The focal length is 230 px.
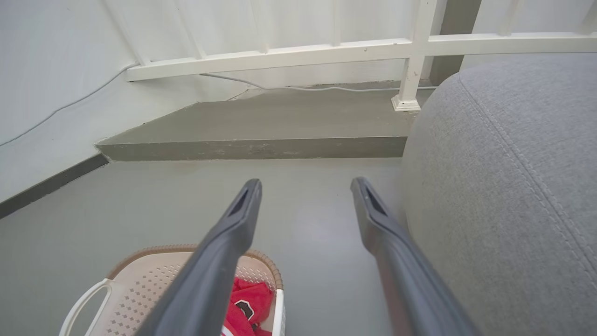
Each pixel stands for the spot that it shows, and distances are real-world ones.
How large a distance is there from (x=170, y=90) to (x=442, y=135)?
0.834 meters

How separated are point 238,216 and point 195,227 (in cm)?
52.7

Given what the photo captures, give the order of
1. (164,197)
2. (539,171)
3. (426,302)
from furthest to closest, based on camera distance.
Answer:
(164,197), (539,171), (426,302)

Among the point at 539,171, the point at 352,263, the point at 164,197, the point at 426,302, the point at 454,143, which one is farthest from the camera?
the point at 164,197

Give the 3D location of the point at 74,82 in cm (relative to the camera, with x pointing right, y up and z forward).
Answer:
(-62.9, 23.9, 62.0)

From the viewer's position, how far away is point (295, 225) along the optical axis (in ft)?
1.676

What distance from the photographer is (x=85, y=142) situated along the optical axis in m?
0.710

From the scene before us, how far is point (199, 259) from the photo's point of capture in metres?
0.066

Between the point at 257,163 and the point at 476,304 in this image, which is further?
the point at 257,163

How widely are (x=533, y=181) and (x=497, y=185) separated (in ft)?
0.078

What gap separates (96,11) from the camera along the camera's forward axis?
1.881 ft

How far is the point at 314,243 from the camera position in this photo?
0.474m

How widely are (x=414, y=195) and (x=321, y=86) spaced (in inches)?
23.79

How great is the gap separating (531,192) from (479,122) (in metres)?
0.092

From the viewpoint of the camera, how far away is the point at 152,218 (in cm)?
57.9

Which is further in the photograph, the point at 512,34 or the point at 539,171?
the point at 512,34

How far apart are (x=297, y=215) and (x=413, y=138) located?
0.295 metres

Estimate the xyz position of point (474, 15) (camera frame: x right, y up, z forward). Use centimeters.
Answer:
(50.5, 43.3, 62.5)

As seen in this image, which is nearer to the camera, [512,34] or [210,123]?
[512,34]

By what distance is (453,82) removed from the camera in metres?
0.290

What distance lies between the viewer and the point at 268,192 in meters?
0.591

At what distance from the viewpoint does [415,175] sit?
1.084 ft

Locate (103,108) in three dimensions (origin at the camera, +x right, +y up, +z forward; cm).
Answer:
(-60.3, 18.2, 69.4)
